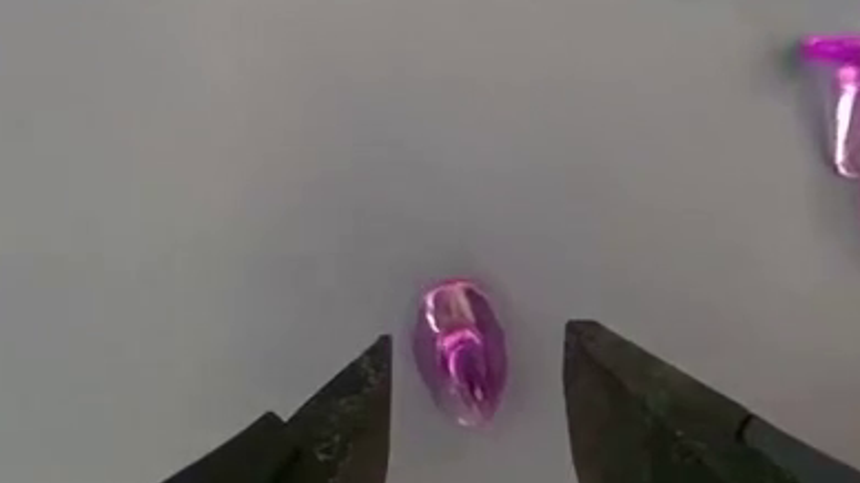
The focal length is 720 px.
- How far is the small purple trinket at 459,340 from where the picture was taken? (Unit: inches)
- Somewhere near 5 in.
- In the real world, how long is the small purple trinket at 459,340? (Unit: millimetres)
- Maybe 24 mm.
